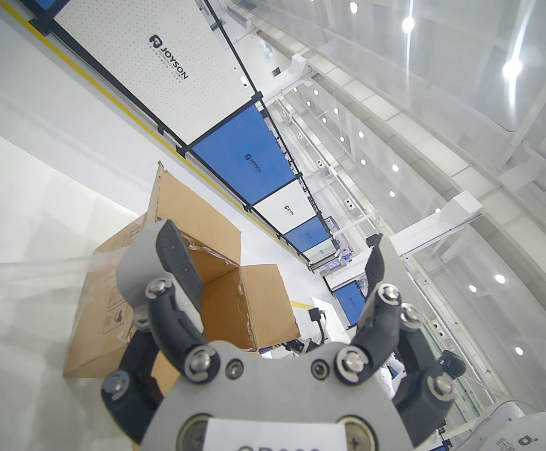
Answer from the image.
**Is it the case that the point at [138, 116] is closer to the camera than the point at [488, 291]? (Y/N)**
Y

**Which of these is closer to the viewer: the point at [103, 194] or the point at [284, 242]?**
point at [103, 194]

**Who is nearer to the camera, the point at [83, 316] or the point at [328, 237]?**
point at [83, 316]

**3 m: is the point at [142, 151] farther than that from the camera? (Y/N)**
N

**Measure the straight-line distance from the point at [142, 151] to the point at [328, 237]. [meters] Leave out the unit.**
4.66

